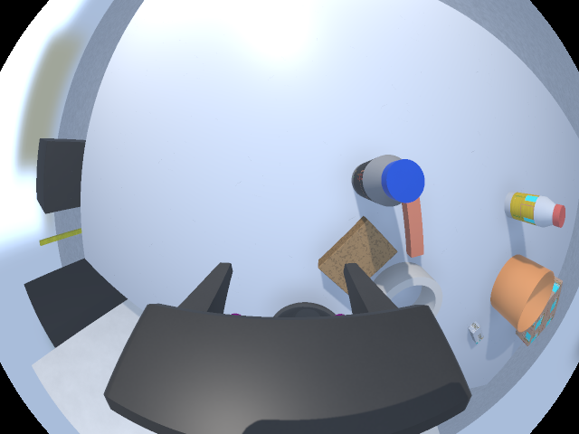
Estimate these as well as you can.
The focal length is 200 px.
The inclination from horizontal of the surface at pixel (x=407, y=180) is 0°.
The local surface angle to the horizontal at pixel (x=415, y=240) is 2°.
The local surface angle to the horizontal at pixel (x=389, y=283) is 89°.
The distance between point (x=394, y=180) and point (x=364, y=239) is 11.3 cm.
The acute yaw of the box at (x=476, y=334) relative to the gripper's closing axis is 47°.
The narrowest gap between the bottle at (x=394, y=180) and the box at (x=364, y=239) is 2.2 cm.
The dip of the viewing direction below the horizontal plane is 76°.
